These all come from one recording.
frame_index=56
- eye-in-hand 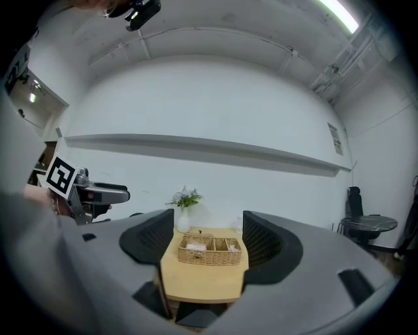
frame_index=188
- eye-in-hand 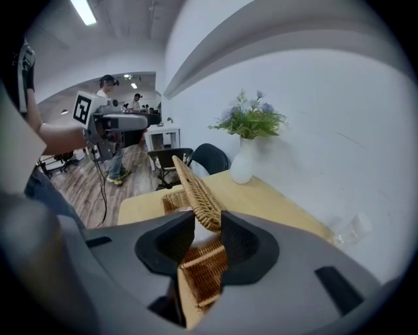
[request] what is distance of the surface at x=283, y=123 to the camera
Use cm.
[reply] 31.3 centimeters
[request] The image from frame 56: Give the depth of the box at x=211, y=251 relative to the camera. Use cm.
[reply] 36.2 centimeters
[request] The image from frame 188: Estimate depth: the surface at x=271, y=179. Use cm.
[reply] 40.5 centimeters
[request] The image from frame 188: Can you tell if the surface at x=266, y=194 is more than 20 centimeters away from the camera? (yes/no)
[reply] yes
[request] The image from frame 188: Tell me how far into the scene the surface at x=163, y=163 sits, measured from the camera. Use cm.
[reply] 105.4 centimeters
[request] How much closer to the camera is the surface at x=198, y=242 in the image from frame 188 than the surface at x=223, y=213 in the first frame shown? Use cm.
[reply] 62.1 centimeters
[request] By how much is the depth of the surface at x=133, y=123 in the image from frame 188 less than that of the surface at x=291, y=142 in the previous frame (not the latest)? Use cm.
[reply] 68.1 centimeters
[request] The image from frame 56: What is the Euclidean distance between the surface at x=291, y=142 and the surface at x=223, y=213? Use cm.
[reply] 95.8 centimeters
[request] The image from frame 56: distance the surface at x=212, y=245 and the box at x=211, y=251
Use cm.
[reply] 10.1 centimeters
